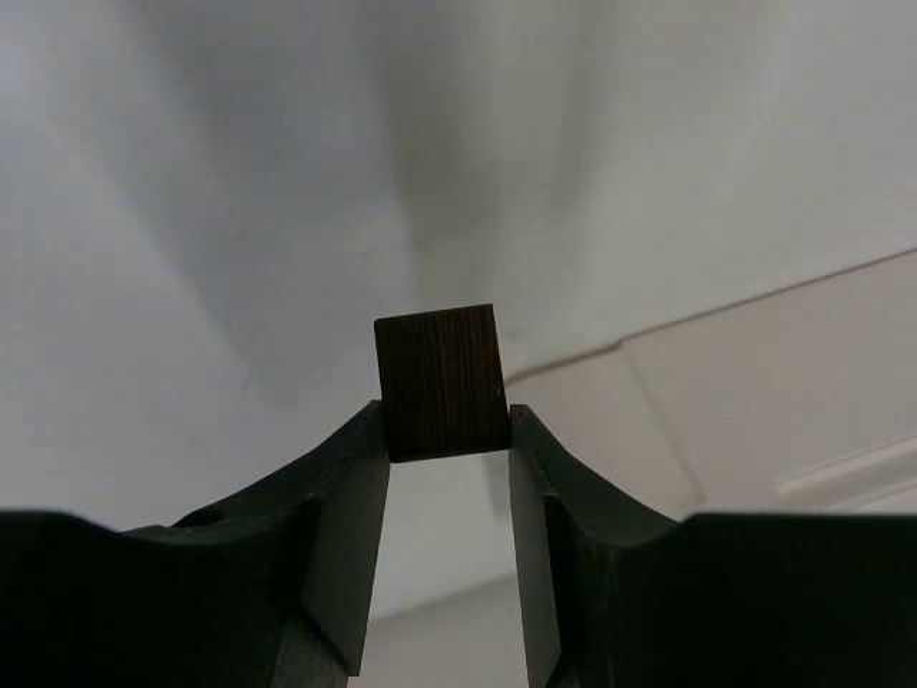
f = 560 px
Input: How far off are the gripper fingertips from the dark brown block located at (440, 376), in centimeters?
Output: 1.8 cm
